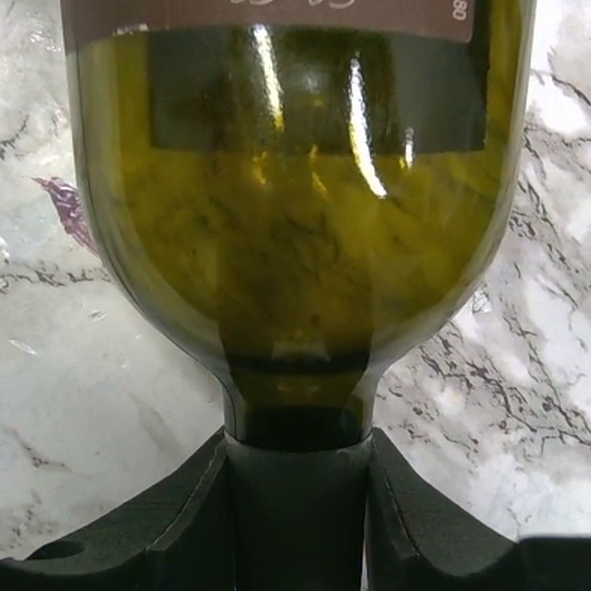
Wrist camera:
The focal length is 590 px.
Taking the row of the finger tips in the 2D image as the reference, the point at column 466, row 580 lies below it.
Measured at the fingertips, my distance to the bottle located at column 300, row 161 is 0.082 m.
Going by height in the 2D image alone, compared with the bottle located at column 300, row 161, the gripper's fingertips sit lower.
